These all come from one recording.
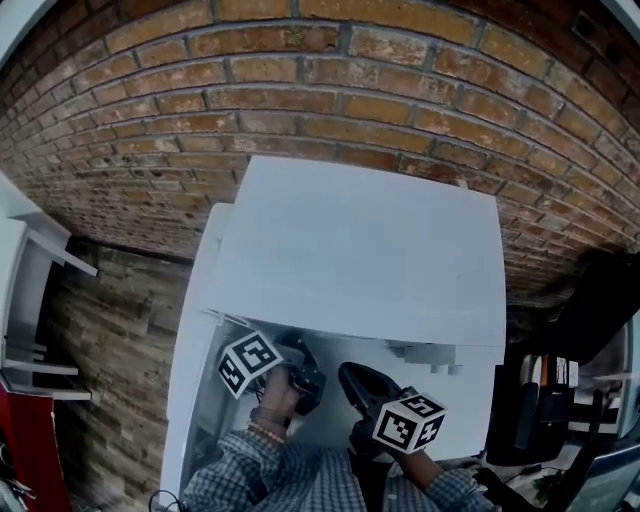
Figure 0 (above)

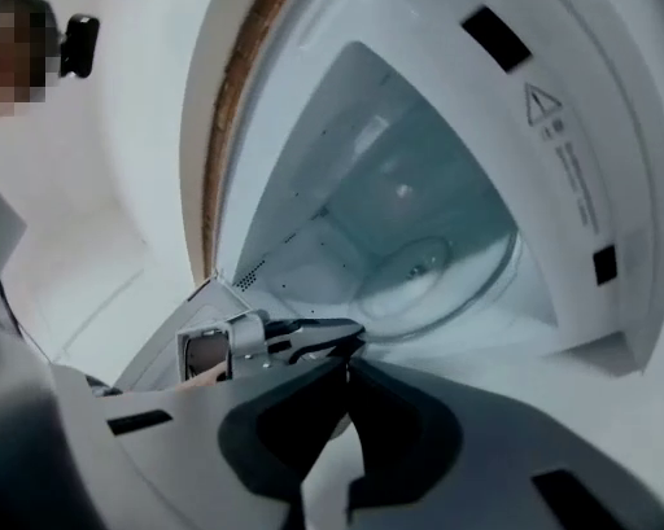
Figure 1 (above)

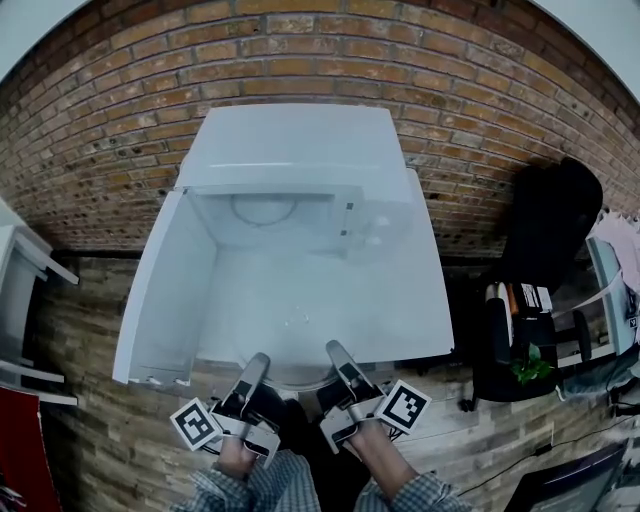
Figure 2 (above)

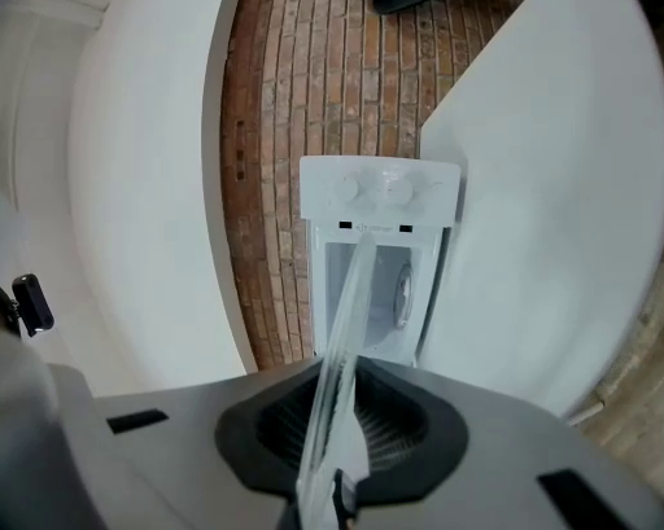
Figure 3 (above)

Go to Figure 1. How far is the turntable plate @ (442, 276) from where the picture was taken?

~223 mm.

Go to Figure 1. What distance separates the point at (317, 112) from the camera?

~84 mm.

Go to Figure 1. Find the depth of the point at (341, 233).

~412 mm.

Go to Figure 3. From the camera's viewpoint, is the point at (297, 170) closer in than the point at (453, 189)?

No.

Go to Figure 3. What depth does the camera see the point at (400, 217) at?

~287 mm.

